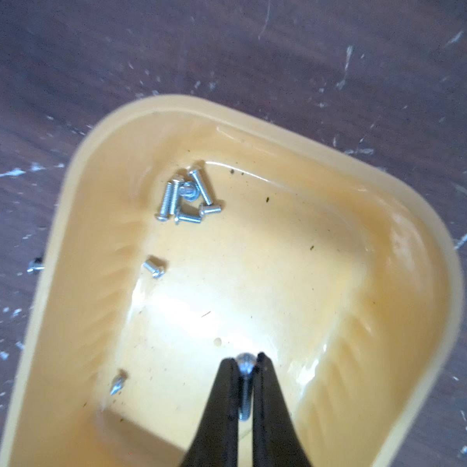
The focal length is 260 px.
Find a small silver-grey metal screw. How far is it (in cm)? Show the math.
Position in the image: (194, 171)
Edges: (192, 167), (208, 204)
Size in the image = sqrt((208 - 192)^2 + (204 - 167)^2) = 40 px
True size: about 2.4 cm
Distance = focal length * true size / size in the image = 260 * 2.4 / 40 = 15.6 cm
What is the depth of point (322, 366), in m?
0.173
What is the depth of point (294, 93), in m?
0.154
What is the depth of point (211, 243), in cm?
17.1
